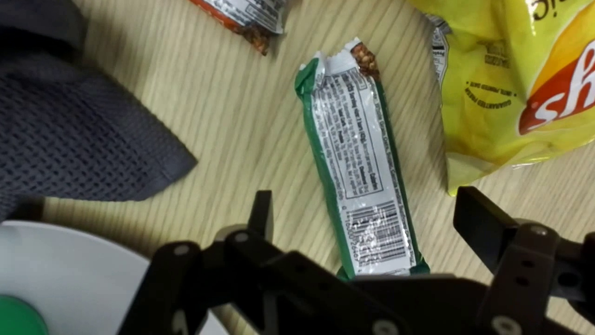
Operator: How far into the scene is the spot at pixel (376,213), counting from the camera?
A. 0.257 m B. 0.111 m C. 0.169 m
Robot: C.
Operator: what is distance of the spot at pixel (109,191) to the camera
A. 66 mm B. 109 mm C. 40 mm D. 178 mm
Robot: D.
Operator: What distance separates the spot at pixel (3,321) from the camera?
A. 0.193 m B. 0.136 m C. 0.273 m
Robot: A.
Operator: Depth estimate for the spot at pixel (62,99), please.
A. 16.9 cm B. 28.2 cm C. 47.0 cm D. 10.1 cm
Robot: A.
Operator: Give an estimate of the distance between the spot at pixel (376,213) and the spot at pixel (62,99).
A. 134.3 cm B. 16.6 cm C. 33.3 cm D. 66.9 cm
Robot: B.
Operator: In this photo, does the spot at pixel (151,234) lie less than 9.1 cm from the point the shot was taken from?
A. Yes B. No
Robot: B.
